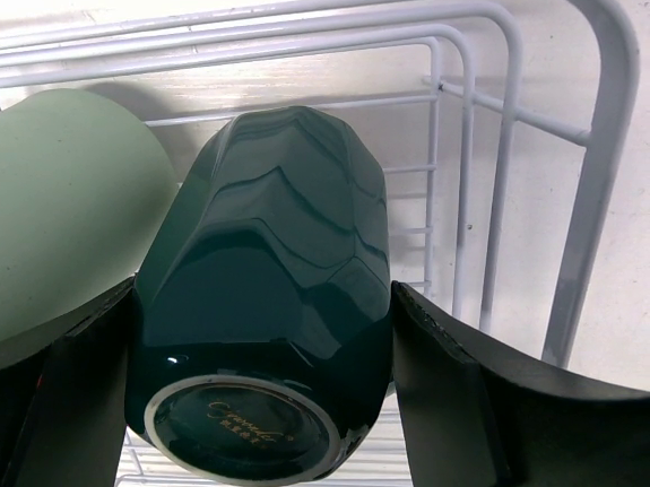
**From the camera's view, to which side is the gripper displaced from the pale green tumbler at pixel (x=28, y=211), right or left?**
right

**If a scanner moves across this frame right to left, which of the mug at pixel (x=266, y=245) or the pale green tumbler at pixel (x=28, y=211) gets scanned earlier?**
the mug

